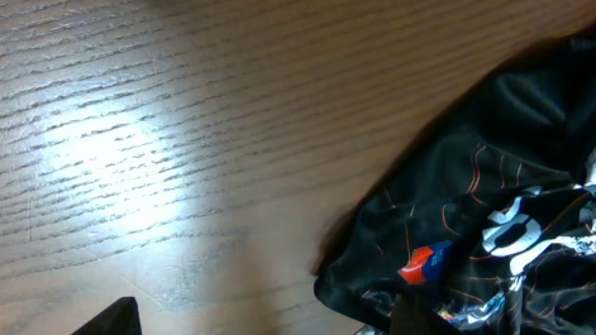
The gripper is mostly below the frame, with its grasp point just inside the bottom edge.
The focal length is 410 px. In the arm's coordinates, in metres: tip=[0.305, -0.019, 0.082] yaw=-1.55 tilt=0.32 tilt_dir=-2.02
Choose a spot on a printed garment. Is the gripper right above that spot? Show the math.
Printed garment: pixel (510, 226)
Spot straight below the gripper: (199, 142)
Gap right in the image ≈ 0.172 m
Gap up in the image ≈ -0.070 m
Image right, in the arm's axes = (cos(yaw), sin(yaw)) = (cos(-1.55), sin(-1.55)) = (0.021, -1.000)
Image up, in the arm's axes = (-sin(yaw), cos(yaw)) = (1.000, 0.021)
Move = gap right × image right + gap up × image up = 0.172 × (0.021, -1.000) + (-0.070) × (1.000, 0.021) = (-0.066, -0.173) m
Target = tip + move = (0.305, -0.019) + (-0.066, -0.173) = (0.239, -0.192) m
Length of the move = √((-0.066)² + (-0.173)²) = 0.185 m
Lined up (within 0.02 m)? 0.185 ≥ 0.02, so no
